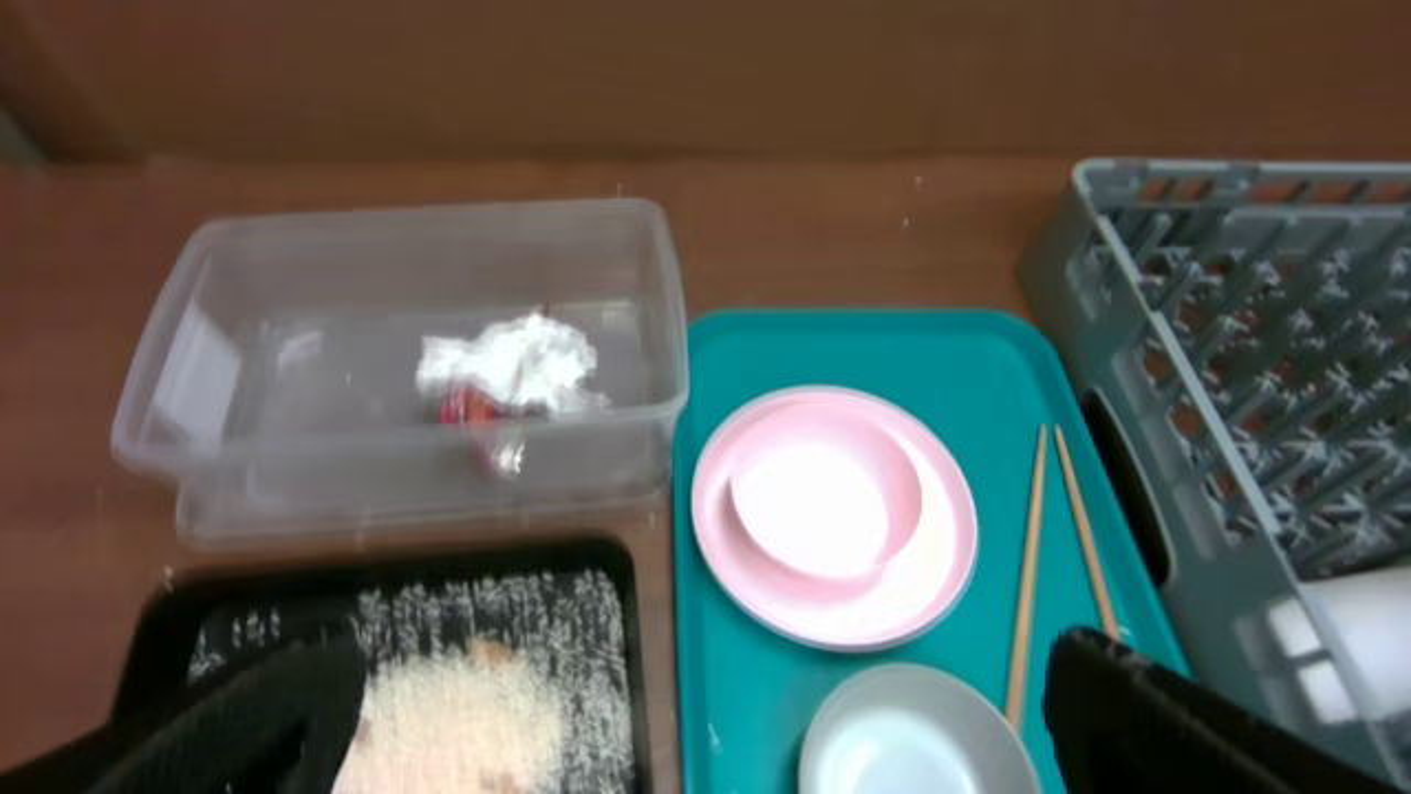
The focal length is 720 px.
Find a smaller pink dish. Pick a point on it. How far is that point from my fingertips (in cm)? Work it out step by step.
Where the fingertips would meet: pixel (700, 652), depth ≈ 9.5 cm
Smaller pink dish: pixel (825, 484), depth ≈ 48.5 cm
Ahead = object depth − fingertip depth = 48.5 − 9.5 = 39.0 cm
Right of the fingertips ≈ 8.1 cm
Down from the fingertips ≈ 2.4 cm
Straight-line distance = √(ahead² + right² + down²) = √(39.0² + 8.1² + 2.4²) = 39.9 cm
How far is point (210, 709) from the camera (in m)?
0.067
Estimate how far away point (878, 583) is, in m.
0.447
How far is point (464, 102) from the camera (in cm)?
63.5
